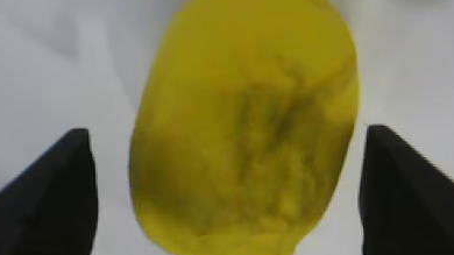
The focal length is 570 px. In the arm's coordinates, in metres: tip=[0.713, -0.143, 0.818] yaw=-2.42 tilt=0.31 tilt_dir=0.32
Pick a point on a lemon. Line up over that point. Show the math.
Lemon: at (245, 139)
Going straight down, the gripper lands at: (225, 166)
Error right in the picture ≈ 0.005 m
Error up in the picture ≈ 0.010 m
Picture right, in the arm's axes = (cos(yaw), sin(yaw)) = (cos(-2.42), sin(-2.42)) = (-0.751, -0.661)
Picture up, in the arm's axes = (-sin(yaw), cos(yaw)) = (0.661, -0.751)
Move = error right · picture right + error up · picture up = 0.005 · (-0.751, -0.661) + 0.010 · (0.661, -0.751) = (0.003, -0.011) m
Target = tip + move = (0.713, -0.143) + (0.003, -0.011) = (0.716, -0.154) m
Length of the move = √(0.003² + (-0.011)²) = 0.011 m
Lined up before moving (within 0.02 m)? 0.011 < 0.02, so yes
